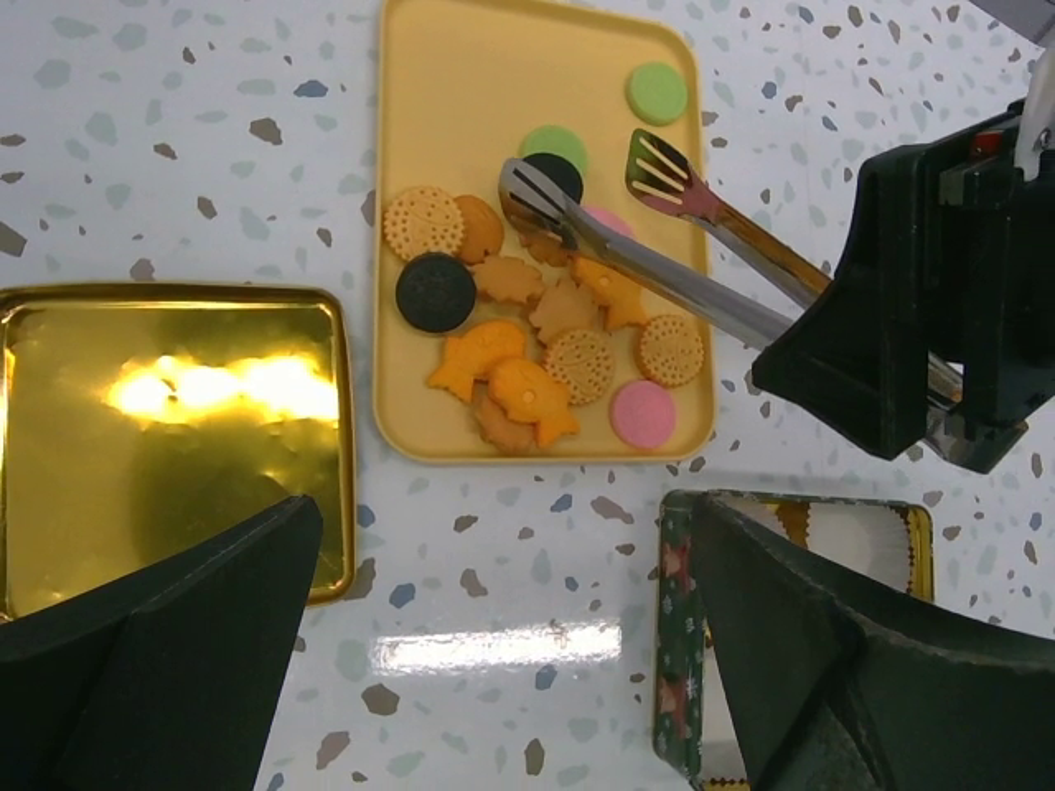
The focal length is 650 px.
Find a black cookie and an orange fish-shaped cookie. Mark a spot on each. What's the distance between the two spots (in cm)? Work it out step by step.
Black cookie: at (437, 287), depth ~ 36.9 cm
Orange fish-shaped cookie: at (492, 341), depth ~ 37.8 cm
Offset across the image ~ 4.3 cm
Depth offset = 37.8 - 36.9 = 0.9 cm
Distance = sqrt(offset across the image**2 + depth offset**2) = sqrt(4.3**2 + 0.9**2) = 4.4 cm
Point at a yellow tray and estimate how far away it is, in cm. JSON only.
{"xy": [478, 73], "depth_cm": 41.7}
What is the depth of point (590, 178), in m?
0.431
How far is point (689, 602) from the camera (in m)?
0.371
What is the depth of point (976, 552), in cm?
49.3
